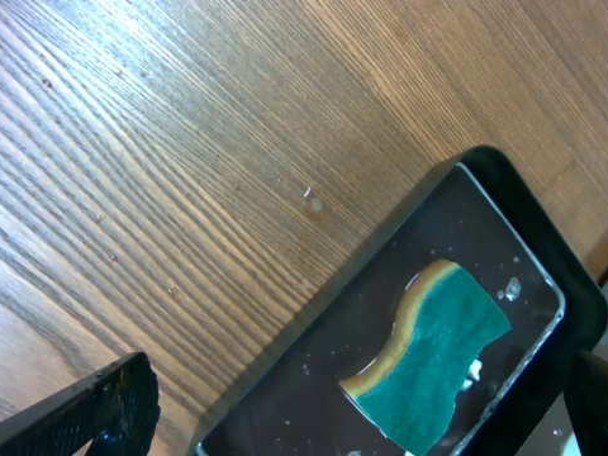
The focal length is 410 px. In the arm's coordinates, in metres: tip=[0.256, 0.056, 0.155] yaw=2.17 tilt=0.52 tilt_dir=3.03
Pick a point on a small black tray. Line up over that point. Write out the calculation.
Small black tray: at (337, 342)
Going straight down, the gripper lands at: (262, 263)
Gap right in the image ≈ 0.048 m
Gap up in the image ≈ -0.054 m
Image right, in the arm's axes = (cos(yaw), sin(yaw)) = (cos(2.17), sin(2.17)) = (-0.564, 0.826)
Image up, in the arm's axes = (-sin(yaw), cos(yaw)) = (-0.826, -0.564)
Move = gap right × image right + gap up × image up = 0.048 × (-0.564, 0.826) + (-0.054) × (-0.826, -0.564) = (0.018, 0.070) m
New position = tip + move = (0.256, 0.056) + (0.018, 0.070) = (0.274, 0.126) m
Length of the move = √(0.018² + 0.070²) = 0.072 m
Lined up before moving (within 0.02 m)? 0.072 ≥ 0.02, so no
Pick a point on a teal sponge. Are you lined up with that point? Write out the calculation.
Teal sponge: at (436, 341)
Going straight down, the gripper lands at: (262, 263)
Gap right in the image ≈ 0.105 m
Gap up in the image ≈ -0.051 m
Image right, in the arm's axes = (cos(yaw), sin(yaw)) = (cos(2.17), sin(2.17)) = (-0.564, 0.826)
Image up, in the arm's axes = (-sin(yaw), cos(yaw)) = (-0.826, -0.564)
Move = gap right × image right + gap up × image up = 0.105 × (-0.564, 0.826) + (-0.051) × (-0.826, -0.564) = (-0.017, 0.115) m
New position = tip + move = (0.256, 0.056) + (-0.017, 0.115) = (0.239, 0.171) m
Length of the move = √((-0.017)² + 0.115²) = 0.116 m
Lined up (within 0.02 m)? 0.116 ≥ 0.02, so no
